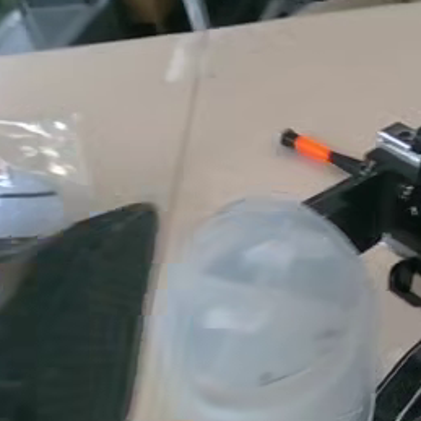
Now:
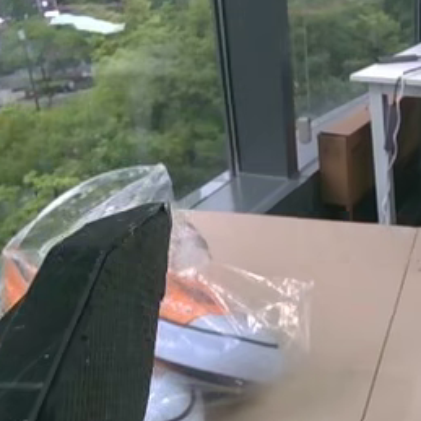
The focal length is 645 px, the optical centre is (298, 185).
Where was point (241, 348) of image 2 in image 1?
[6, 206]
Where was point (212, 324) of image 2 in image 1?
out of view
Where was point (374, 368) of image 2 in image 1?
[171, 188]
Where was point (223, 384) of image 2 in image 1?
out of view
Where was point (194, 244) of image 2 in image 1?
out of view
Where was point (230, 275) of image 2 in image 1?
out of view
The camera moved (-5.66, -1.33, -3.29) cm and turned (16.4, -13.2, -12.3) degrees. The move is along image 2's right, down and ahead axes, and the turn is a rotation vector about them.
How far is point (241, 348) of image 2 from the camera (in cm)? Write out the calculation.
Same point in image 1: (6, 206)
Lens distortion: small
Without the rotation = (6, 206) rotated by (-16.4, 13.2, 12.3) degrees = (146, 342)
Parallax in x = 146 - 241 = -95 px
Pixels from centre = 146 - 298 = -152 px
Depth = (focal length * move right - pixels from centre * move ahead) / parallax = (645 * (-5.66) - (-152) * (-3.29)) / (-95) = (-3650.7 - 500.08) / (-95) = -4150.78 / (-95) = 43.7 cm
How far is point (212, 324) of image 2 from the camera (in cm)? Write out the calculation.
Same point in image 1: out of view, so can't triangulate
Depth by eye ≈ 43.6 cm
